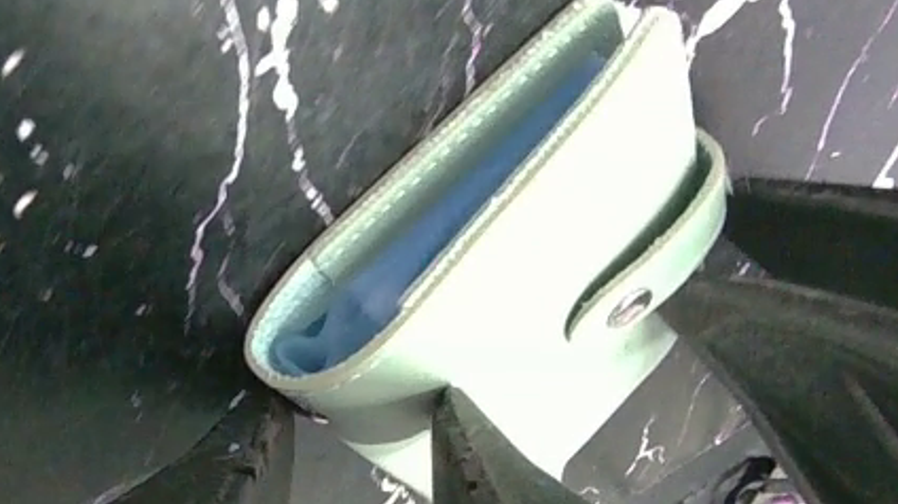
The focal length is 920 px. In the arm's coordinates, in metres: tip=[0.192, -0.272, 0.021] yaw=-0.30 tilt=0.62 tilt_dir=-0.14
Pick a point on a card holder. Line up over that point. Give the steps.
Card holder: pixel (483, 282)
Where the gripper would land: (356, 388)
Error right in the picture ≈ 0.016 m
Error up in the picture ≈ 0.024 m
Picture right, in the arm's axes = (cos(yaw), sin(yaw)) = (cos(-0.30), sin(-0.30)) = (0.955, -0.296)
Picture up, in the arm's axes = (-sin(yaw), cos(yaw)) = (0.296, 0.955)
Move = error right × picture right + error up × picture up = 0.016 × (0.955, -0.296) + 0.024 × (0.296, 0.955) = (0.022, 0.018) m
Goal = tip + move = (0.192, -0.272) + (0.022, 0.018) = (0.214, -0.254) m
Distance to move = √(0.022² + 0.018²) = 0.028 m
Lined up to begin with (within 0.02 m)? 0.028 ≥ 0.02, so no
